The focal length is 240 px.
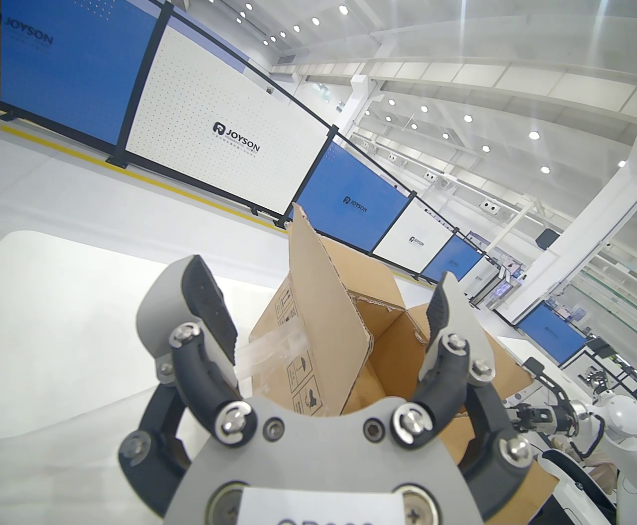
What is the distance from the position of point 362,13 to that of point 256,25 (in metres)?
3.632

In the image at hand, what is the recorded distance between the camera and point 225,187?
2196mm

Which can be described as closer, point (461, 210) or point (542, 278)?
point (542, 278)

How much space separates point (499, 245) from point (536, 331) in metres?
2.933

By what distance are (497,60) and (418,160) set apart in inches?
140.59

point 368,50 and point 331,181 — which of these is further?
point 368,50

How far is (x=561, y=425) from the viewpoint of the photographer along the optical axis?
409 millimetres

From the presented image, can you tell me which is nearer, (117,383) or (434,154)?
(117,383)

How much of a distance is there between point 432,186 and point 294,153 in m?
8.109

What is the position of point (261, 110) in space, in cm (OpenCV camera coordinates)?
(-53.4, -127.5, 193.4)

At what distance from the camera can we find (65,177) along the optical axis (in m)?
1.338

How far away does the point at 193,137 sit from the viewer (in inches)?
73.51

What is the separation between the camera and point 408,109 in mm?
8935

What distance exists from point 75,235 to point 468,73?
32.188 feet

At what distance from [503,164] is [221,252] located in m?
10.212

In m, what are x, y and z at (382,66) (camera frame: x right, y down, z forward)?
(2.141, -7.346, 8.535)

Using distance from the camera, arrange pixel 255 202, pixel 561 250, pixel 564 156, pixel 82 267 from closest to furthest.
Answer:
pixel 82 267 → pixel 255 202 → pixel 561 250 → pixel 564 156

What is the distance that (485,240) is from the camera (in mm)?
7840

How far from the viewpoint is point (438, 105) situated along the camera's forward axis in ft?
26.178

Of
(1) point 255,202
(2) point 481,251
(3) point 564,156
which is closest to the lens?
(1) point 255,202

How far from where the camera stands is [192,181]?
205.8 cm

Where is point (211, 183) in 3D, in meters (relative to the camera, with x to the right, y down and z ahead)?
(-1.037, -0.724, 2.131)

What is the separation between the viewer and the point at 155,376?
11.98 inches
